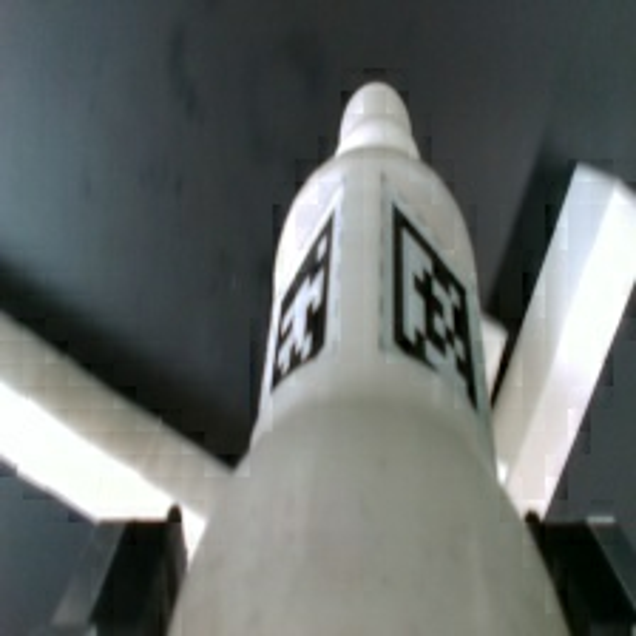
Of pixel (330, 134) and pixel (563, 512), nearest the camera position is pixel (330, 134).
The z-distance from the camera to pixel (32, 356) is 20.9 centimeters.
From the viewpoint of this photo, pixel (123, 222) is 21.0 centimeters away.
